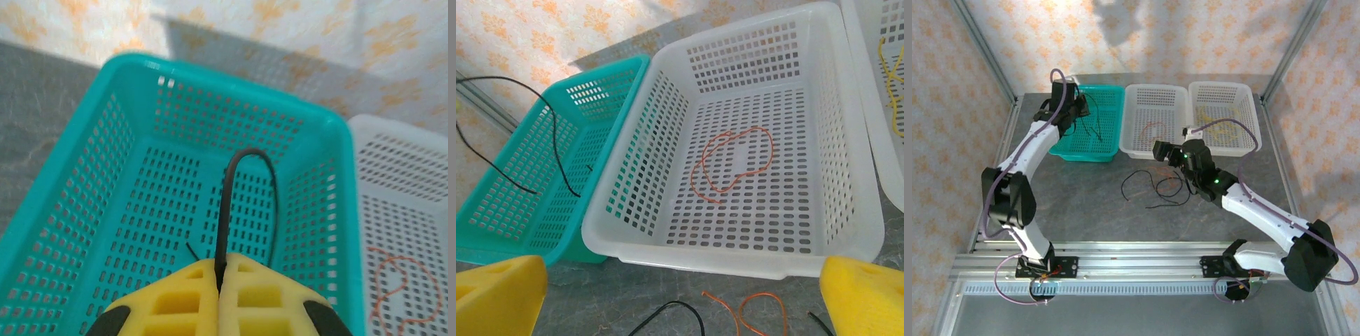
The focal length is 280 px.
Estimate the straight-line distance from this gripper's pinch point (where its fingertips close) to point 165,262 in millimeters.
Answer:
214

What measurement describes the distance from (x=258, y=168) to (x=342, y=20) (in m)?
0.193

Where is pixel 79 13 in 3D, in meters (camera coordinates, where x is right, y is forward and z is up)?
(-0.167, 0.323, 0.184)

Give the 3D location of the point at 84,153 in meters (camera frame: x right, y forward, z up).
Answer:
(-0.116, 0.234, 0.013)

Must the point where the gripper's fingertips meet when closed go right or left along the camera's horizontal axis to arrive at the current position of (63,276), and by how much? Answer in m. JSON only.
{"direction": "left", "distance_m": 0.136}

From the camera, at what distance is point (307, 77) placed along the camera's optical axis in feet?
1.200

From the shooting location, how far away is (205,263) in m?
0.084

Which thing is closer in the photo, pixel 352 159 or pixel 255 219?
pixel 352 159

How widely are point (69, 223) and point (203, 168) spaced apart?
167 millimetres

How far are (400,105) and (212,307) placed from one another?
17.13 inches

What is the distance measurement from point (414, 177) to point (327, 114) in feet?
0.609

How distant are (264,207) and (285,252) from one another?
0.061 metres

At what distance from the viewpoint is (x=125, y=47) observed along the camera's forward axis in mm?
357

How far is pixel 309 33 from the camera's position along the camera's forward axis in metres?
0.312

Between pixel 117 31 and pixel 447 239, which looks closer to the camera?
pixel 117 31

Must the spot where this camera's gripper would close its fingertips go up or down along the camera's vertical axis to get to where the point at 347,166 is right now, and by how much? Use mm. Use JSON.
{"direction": "up", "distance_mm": 37}

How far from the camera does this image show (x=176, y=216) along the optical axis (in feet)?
1.040

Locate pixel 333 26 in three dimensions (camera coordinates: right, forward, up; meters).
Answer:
(0.126, 0.302, 0.157)

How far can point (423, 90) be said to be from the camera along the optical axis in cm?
36.1

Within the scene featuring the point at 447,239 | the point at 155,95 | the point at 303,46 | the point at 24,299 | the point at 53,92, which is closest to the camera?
the point at 24,299

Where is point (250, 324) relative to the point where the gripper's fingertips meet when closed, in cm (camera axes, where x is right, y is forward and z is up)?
(0.5, -3.6, 0.2)

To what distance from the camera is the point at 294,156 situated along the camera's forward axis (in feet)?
1.115

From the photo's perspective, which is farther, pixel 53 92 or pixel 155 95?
pixel 53 92

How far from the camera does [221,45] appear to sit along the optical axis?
0.338m

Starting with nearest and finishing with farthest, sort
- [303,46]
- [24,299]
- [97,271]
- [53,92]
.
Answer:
[24,299] → [97,271] → [303,46] → [53,92]

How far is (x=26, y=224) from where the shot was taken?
18.5 centimetres

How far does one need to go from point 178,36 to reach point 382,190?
350 millimetres
